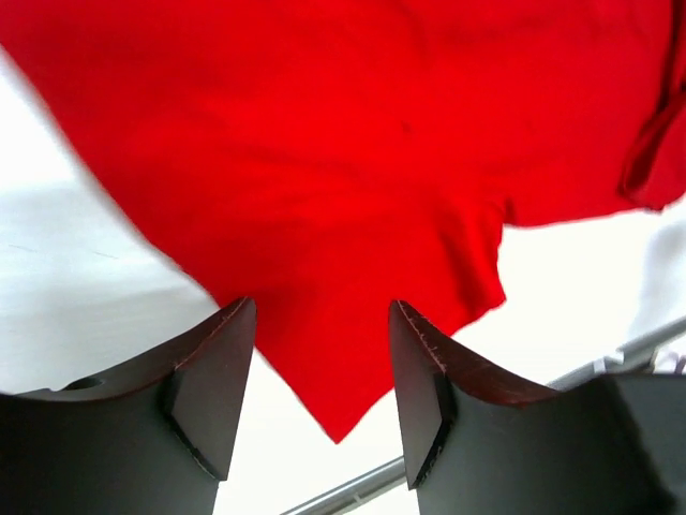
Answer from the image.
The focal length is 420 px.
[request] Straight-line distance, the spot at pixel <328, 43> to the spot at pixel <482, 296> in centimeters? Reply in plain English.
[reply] Measured point to point, the spot at pixel <328, 43> and the spot at pixel <482, 296> are 18.7 cm apart.
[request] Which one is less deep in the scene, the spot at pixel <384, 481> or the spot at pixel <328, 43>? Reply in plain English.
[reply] For the spot at pixel <384, 481> versus the spot at pixel <328, 43>, closer to the camera is the spot at pixel <328, 43>.
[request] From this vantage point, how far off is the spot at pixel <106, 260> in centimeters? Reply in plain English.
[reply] The spot at pixel <106, 260> sits 16.4 cm from the camera.
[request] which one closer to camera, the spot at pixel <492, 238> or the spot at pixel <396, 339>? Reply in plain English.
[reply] Looking at the spot at pixel <492, 238> and the spot at pixel <396, 339>, what sits nearer the lens is the spot at pixel <396, 339>.
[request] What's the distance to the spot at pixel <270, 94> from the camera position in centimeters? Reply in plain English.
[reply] From where the picture was taken, the spot at pixel <270, 94> is about 17.5 cm away.
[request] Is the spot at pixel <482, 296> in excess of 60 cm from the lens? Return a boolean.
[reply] false
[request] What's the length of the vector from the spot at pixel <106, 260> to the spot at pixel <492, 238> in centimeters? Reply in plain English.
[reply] A straight line from the spot at pixel <106, 260> to the spot at pixel <492, 238> would be 22.0 cm long.
